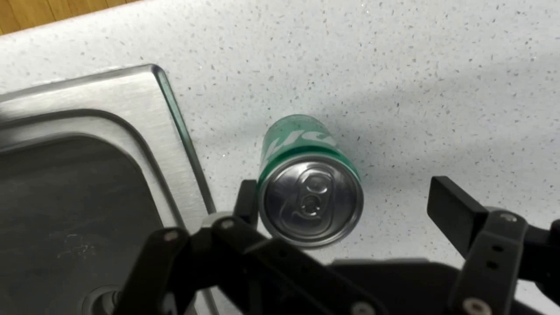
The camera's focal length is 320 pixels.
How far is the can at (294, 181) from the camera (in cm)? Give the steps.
Physical size ≈ 4.7 cm
Endpoints: (258, 181), (359, 181)
Size in pixels = 359 − 258 = 101 px
Depth = focal length × physical size / size in pixels = 320 × 4.7 / 101 = 14.9 cm
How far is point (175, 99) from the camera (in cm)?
24.6
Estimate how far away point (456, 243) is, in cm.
13.4
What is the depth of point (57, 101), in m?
0.242
